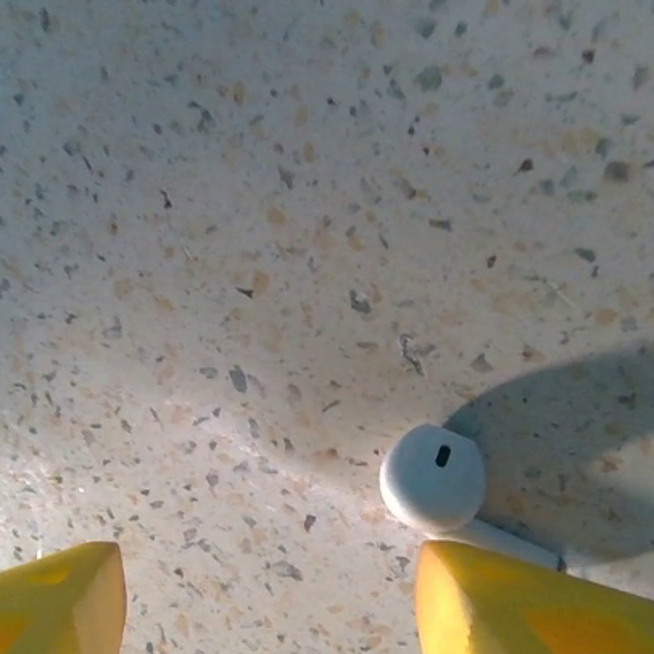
up-down alignment to the loose earbud at [435, 480], tool frame = 0.009 metres up
lateral move to align with the loose earbud at [435, 480] = 0.026 metres to the right
camera range to the loose earbud at [435, 480] = 0.097 metres
